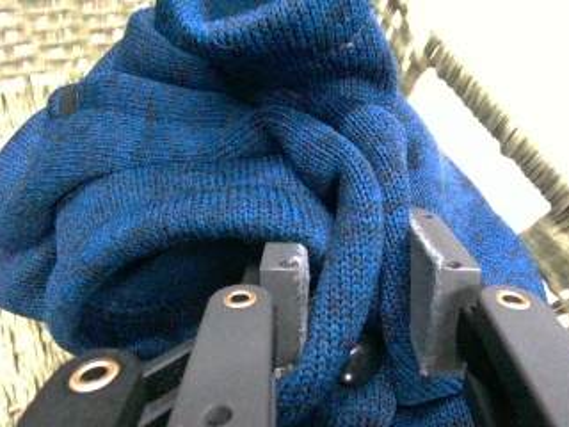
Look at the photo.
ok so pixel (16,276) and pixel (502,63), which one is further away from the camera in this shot pixel (502,63)
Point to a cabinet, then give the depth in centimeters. no cabinet in this image
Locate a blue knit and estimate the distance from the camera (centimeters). (210,169), 10 centimeters
